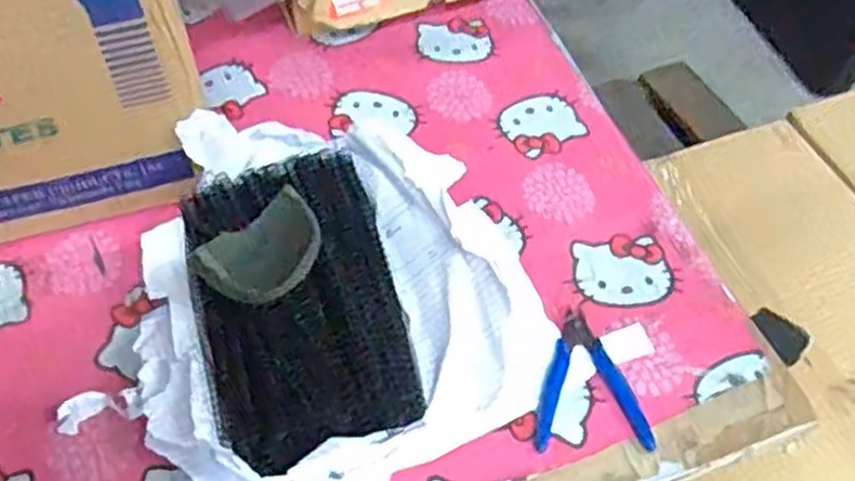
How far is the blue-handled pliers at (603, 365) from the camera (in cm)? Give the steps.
Opposite edges: (569, 311), (653, 450)
Real size parallel to the image plane ≈ 12.4 cm
Size in the image = √((653 - 569)² + (450 - 311)²) = 162 px
Focal length ≈ 810 px
Distance = focal length · real size / size in the image = 810 · 12.4 / 162 = 62.0 cm
